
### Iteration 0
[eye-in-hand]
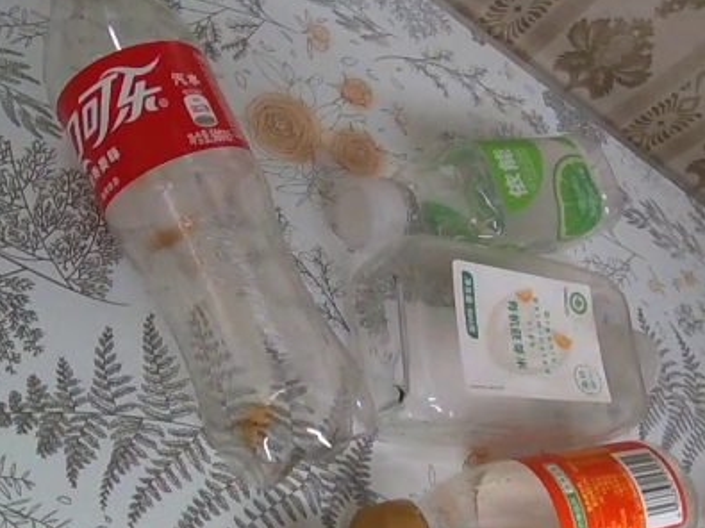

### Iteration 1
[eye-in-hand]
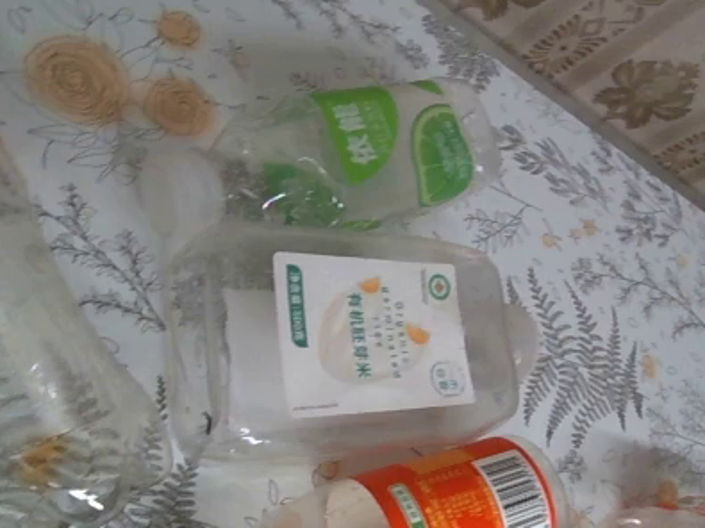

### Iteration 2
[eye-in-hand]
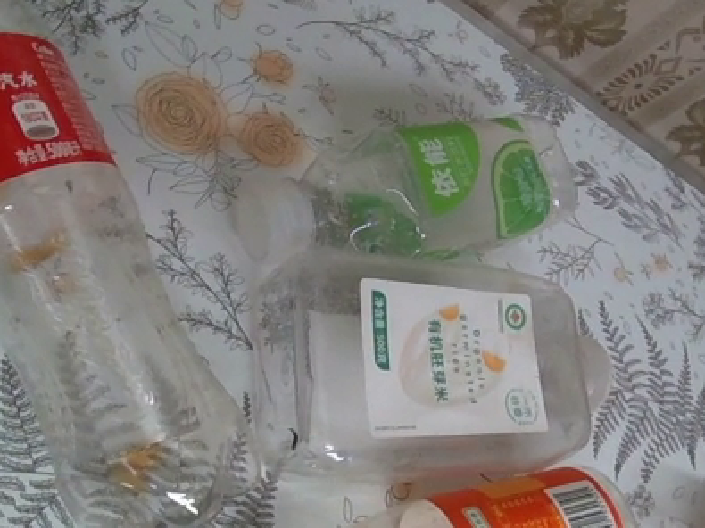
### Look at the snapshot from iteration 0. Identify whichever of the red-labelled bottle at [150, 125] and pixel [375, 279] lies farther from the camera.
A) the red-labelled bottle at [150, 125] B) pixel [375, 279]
B

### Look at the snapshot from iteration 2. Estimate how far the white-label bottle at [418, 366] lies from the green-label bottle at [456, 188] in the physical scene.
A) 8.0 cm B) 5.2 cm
A

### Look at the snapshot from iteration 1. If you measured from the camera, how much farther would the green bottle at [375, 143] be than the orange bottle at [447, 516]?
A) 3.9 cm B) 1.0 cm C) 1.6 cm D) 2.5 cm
A

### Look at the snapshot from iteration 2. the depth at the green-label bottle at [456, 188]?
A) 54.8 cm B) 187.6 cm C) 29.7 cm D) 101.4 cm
C

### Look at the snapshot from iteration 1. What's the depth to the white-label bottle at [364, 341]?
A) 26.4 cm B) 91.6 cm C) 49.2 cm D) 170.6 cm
A

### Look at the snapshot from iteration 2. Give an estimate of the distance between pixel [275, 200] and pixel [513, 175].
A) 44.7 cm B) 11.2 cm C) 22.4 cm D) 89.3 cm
B

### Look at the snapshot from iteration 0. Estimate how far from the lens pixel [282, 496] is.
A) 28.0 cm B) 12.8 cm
A

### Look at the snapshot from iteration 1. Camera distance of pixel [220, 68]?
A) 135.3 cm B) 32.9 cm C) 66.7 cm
B

